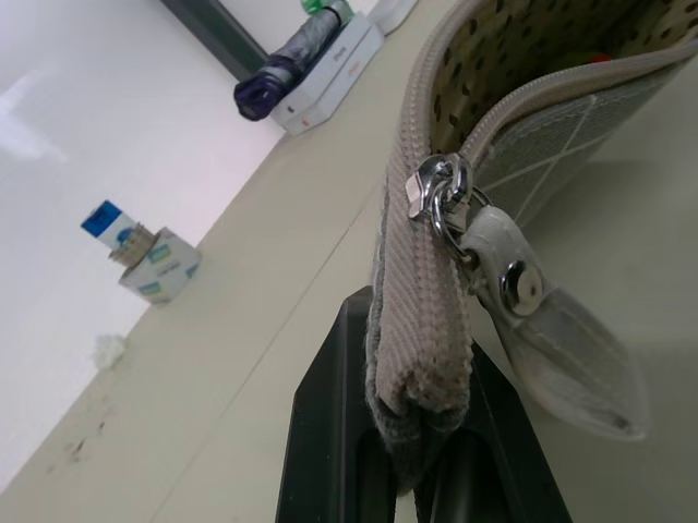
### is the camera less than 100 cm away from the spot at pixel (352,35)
yes

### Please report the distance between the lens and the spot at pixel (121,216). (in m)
From where the picture was taken, the spot at pixel (121,216) is about 0.501 m away.

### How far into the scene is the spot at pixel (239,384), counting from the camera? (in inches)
From where the picture was taken, the spot at pixel (239,384) is about 11.4 in away.

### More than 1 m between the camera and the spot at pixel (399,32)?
no

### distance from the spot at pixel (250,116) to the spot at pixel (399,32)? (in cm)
Straight-line distance, the spot at pixel (250,116) to the spot at pixel (399,32): 23.9 cm.

